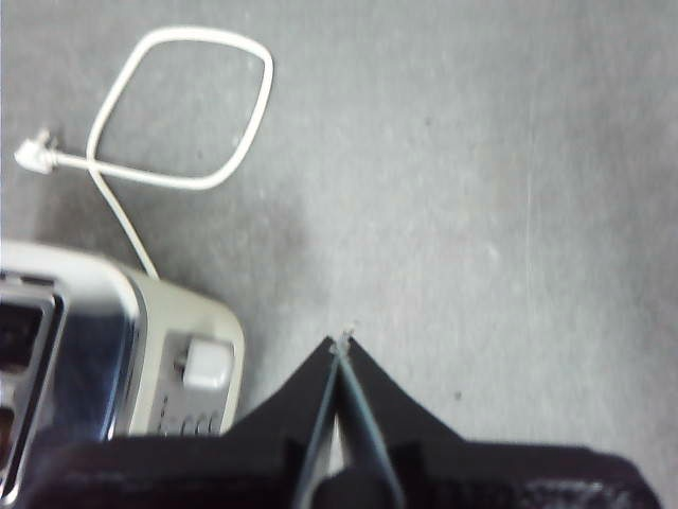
Between pixel (358, 472) and pixel (218, 406), the one that lies farther from the camera is pixel (218, 406).
The distance from the camera to pixel (486, 48) is 466 mm.
From the viewpoint of this photo, pixel (662, 104) is 426 mm away.
Pixel (540, 380) sits 385 mm from the camera.
In this image, the depth of pixel (536, 118) is roughly 441 mm.
Straight-line distance, pixel (662, 104) to pixel (358, 472): 470 mm.
The camera sees pixel (606, 91) at a depth of 436 mm.
